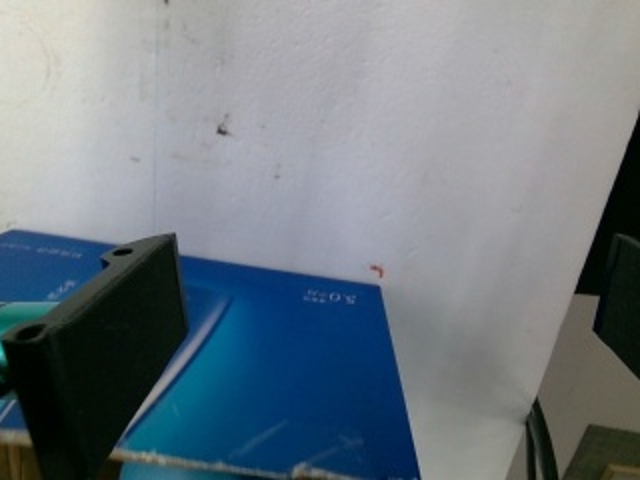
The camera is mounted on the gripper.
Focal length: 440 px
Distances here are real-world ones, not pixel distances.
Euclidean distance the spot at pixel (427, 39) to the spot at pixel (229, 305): 0.19 m
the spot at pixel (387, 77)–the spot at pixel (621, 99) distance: 0.15 m
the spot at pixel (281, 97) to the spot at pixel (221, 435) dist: 0.19 m
